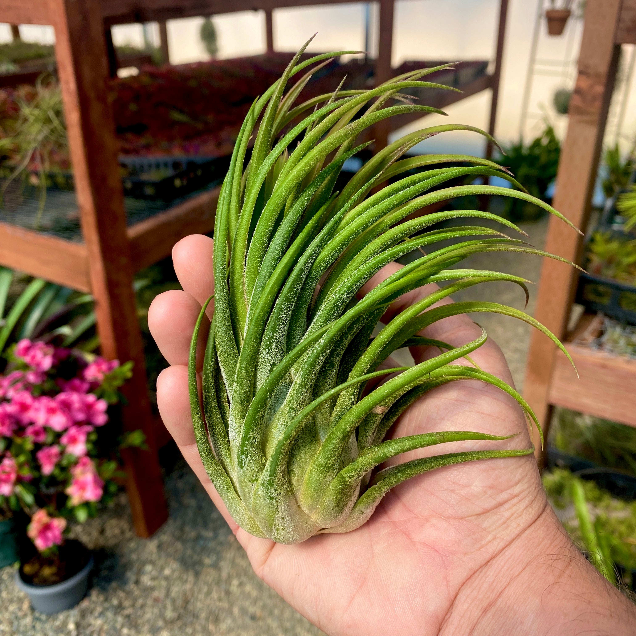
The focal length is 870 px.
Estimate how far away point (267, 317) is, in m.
0.26
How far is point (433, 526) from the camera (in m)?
0.28
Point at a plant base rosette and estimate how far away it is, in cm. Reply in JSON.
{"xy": [318, 316], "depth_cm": 26.2}
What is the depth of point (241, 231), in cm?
26.5
